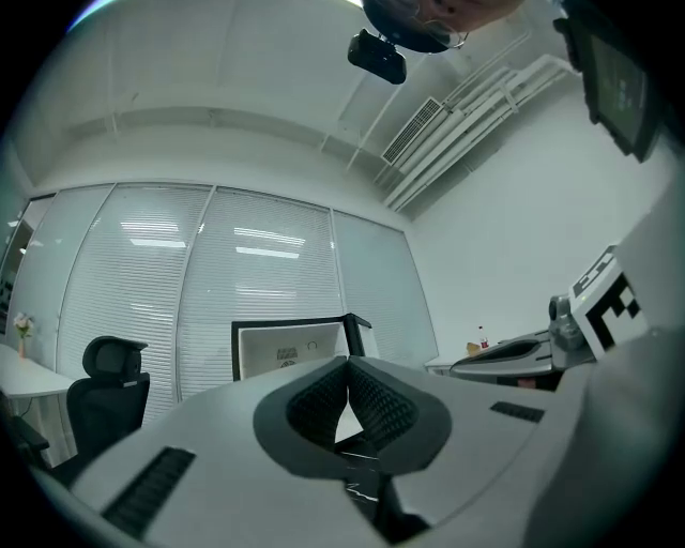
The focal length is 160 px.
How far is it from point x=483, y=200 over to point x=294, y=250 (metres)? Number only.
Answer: 2.098
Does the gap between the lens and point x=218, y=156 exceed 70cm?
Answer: Yes
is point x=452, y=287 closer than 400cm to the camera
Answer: Yes
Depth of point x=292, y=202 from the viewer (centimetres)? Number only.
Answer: 143.9
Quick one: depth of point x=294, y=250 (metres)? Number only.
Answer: 1.254
